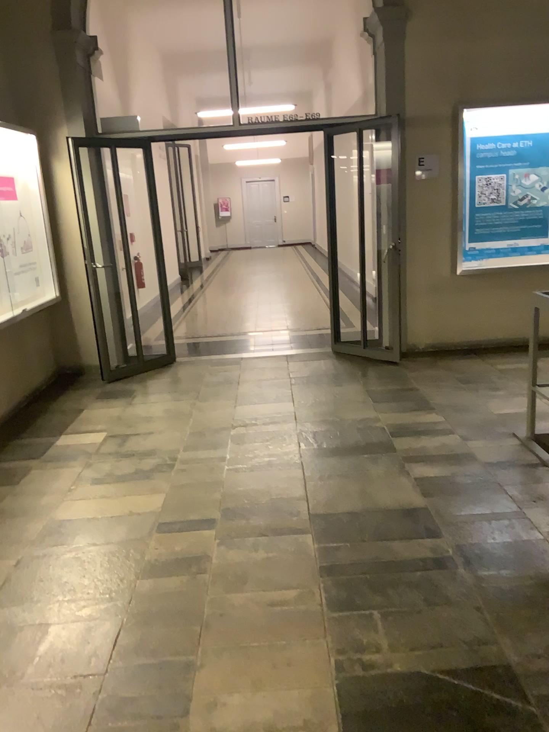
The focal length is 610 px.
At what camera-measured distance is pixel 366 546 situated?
2.70 m

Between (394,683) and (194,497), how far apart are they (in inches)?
62.3

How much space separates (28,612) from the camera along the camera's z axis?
241 cm

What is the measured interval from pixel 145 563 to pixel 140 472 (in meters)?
1.00

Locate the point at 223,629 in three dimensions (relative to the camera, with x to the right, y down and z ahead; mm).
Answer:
(-184, 991, 2225)

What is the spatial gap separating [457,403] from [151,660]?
303 cm

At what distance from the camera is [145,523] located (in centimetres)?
303

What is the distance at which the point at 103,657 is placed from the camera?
212cm

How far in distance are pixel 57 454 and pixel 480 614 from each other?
9.22 feet

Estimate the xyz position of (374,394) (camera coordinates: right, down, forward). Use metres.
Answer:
(0.79, 0.28, 4.73)

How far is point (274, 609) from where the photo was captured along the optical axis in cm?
232

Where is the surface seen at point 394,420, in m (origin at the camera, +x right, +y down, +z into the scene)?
(0.84, 0.43, 4.19)

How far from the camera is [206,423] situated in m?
4.38

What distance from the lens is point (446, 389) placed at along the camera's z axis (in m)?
4.77

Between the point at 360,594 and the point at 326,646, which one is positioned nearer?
the point at 326,646

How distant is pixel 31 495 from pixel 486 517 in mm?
2428

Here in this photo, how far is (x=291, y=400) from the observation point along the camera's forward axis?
472 cm

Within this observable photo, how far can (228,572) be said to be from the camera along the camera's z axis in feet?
8.46

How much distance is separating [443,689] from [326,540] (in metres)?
0.95
